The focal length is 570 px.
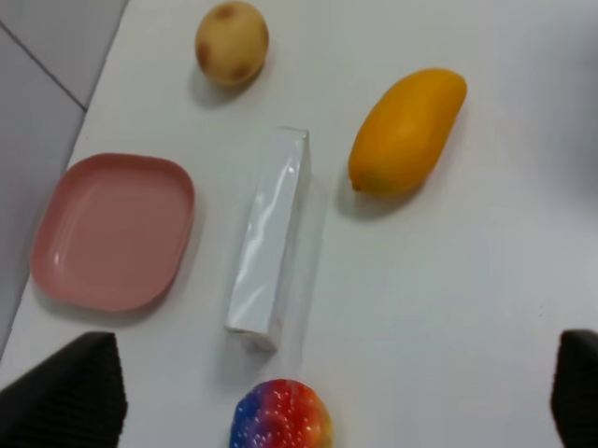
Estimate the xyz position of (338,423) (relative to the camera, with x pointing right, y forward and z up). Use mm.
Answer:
(28, 394, -140)

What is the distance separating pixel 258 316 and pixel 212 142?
0.20 metres

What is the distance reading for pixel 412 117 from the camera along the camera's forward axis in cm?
41.7

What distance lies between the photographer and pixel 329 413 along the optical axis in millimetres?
399

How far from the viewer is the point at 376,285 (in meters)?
0.43

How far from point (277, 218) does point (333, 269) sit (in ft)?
0.25

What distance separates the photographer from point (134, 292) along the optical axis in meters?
0.46

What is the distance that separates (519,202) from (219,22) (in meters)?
0.28

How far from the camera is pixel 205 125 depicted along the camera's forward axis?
0.51 metres

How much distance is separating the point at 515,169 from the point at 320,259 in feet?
0.54

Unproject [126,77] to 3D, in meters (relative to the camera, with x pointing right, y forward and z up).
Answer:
(-0.168, 0.561, 0.140)

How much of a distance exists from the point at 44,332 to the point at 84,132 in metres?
0.19

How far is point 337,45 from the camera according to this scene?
52.2 cm

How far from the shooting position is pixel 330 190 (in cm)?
46.7

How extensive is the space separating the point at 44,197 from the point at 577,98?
450 mm

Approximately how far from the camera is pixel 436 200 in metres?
0.45

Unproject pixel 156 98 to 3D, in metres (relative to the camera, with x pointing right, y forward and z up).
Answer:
(-0.134, 0.543, 0.116)

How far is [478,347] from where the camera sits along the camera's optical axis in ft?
1.30
